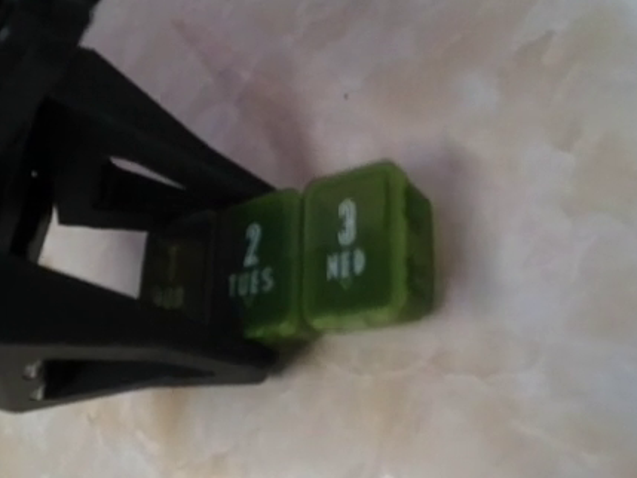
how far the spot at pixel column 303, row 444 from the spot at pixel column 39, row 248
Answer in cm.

The distance is about 10.1 cm.

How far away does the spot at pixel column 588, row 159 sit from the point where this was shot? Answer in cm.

Close to 18.6 cm.

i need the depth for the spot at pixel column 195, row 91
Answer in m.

Estimated at 0.287 m.

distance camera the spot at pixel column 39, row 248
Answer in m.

Depth: 0.225 m.

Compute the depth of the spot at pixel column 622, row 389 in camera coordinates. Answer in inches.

It's about 6.3 in away.

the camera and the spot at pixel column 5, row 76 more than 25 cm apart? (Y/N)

N.

